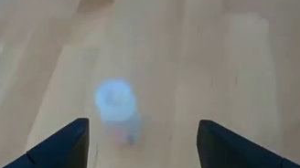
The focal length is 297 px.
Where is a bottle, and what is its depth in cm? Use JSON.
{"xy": [117, 109], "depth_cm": 24.8}
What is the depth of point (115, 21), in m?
0.376
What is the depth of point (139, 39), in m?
0.351
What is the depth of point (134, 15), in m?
0.378
